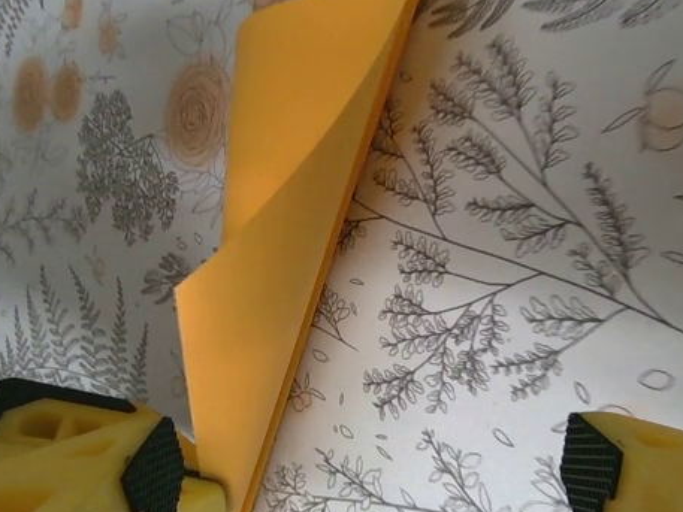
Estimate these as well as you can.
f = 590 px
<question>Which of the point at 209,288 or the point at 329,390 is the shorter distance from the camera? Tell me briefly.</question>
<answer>It looks like the point at 209,288 is nearer.</answer>
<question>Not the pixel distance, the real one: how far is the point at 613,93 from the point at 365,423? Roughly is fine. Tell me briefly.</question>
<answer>11 centimetres or so.</answer>
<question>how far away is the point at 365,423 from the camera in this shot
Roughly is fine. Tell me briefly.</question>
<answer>Roughly 17 centimetres from the viewpoint.</answer>
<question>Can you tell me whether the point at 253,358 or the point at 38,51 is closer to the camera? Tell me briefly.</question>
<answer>The point at 253,358, by the look of it.</answer>
